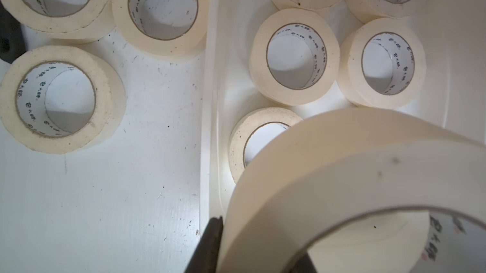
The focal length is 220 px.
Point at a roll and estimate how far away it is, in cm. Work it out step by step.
Position in the image: (43, 132)
Edge pixels: (61, 45), (61, 153)
Span in pixels = 153 - 45 = 108 px
True span ≈ 11.4 cm
Distance = focal length · true span / span in pixels = 220 · 11.4 / 108 = 23.2 cm
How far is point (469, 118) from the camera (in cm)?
27.6
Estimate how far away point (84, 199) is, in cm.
27.4
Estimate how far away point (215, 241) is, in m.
0.078
